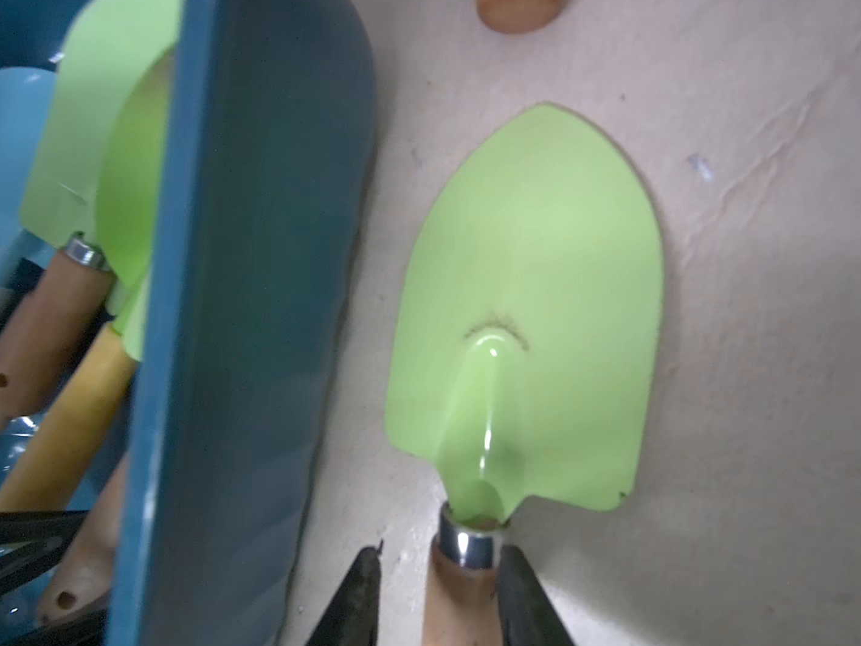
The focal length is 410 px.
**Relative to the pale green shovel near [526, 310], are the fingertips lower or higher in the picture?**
Lower.

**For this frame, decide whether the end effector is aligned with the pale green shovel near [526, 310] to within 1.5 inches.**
No.

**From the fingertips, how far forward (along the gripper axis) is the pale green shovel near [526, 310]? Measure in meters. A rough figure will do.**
0.03

